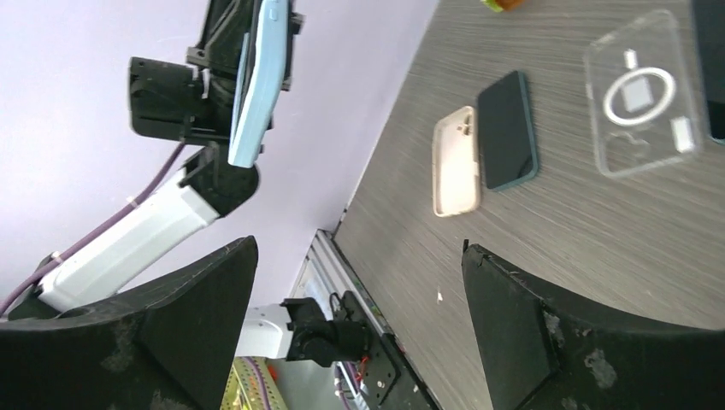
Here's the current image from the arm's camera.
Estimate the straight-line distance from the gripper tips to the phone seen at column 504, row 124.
I'd put it at 37.3 cm.

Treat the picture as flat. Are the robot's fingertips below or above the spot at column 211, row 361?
The robot's fingertips appear above the spot at column 211, row 361 in the picture.

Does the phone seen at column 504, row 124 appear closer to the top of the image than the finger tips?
Yes.

